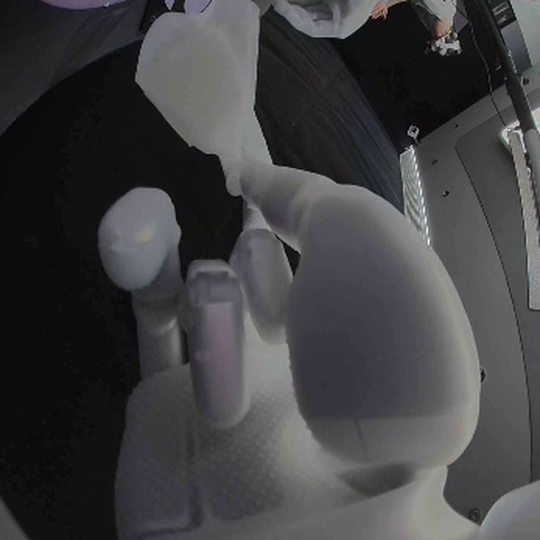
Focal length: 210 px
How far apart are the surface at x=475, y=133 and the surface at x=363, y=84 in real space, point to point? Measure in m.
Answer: 1.55
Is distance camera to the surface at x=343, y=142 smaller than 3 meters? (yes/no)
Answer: yes
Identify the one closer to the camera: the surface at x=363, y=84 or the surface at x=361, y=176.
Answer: surface at x=361, y=176
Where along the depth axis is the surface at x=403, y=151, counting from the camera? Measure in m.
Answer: 2.50
